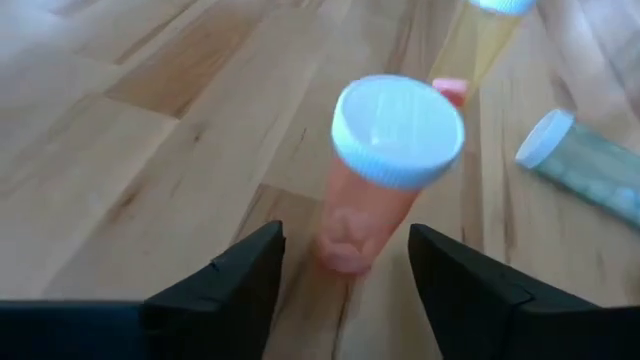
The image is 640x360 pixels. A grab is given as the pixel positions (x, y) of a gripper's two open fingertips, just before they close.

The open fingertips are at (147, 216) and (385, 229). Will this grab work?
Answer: No

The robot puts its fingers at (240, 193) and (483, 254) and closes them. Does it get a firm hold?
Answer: Yes

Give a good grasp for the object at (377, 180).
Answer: [[282, 165], [454, 236]]

